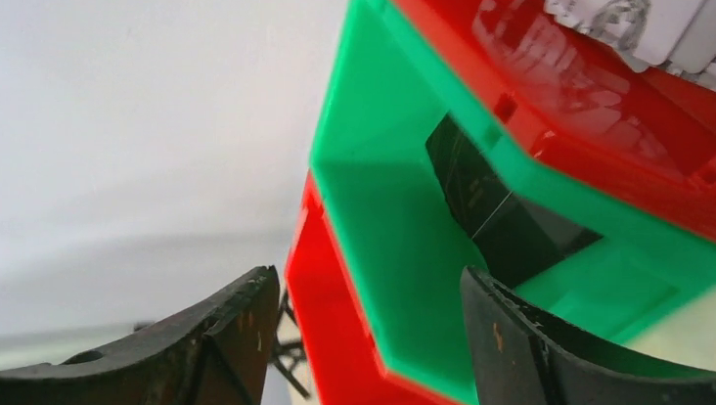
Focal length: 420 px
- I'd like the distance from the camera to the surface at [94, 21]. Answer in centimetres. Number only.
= 33.3
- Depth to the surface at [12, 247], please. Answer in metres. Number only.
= 0.482
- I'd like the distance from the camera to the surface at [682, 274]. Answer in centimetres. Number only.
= 11.1
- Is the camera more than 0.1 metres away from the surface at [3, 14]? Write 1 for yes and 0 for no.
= 1
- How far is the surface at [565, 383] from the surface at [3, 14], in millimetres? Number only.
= 410
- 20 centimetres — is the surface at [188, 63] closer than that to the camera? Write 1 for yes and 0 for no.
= 0
